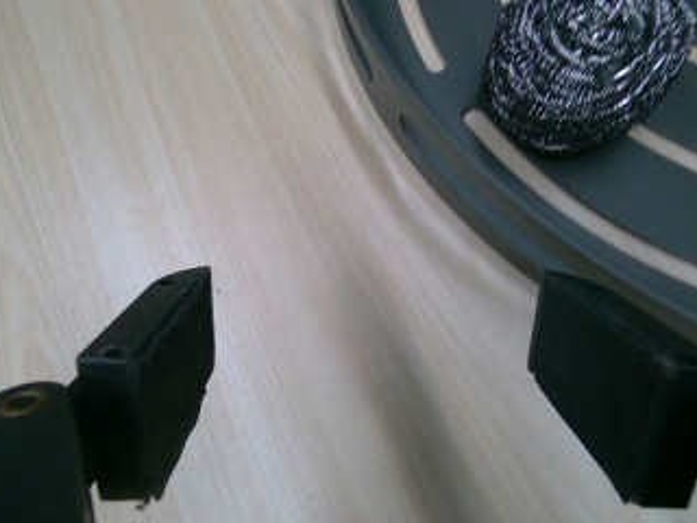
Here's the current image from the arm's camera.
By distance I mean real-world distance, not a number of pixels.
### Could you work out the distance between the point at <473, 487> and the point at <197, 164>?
approx 15.8 centimetres

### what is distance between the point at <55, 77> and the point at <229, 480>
My estimate is 19.2 centimetres.

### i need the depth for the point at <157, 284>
I'd estimate 8.8 centimetres.

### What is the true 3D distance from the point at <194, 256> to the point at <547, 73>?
~13.9 centimetres

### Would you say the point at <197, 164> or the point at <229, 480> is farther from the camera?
The point at <197, 164>, I'd say.

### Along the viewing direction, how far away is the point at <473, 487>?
Approximately 15.6 centimetres.

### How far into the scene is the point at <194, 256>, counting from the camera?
Maybe 18.4 centimetres.

